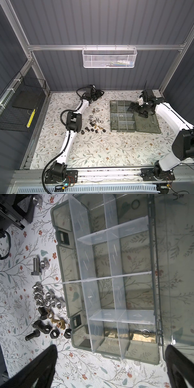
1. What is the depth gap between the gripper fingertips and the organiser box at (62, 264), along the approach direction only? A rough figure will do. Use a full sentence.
Depth-wise, along the approach, the organiser box at (62, 264) lies in front of the fingers by 19cm.
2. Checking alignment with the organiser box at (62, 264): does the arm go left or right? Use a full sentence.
The organiser box at (62, 264) lies to the gripper's left.
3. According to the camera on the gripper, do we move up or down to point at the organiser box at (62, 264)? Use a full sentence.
Seen from the hand camera, aiming at the organiser box at (62, 264) calls for a shift up.
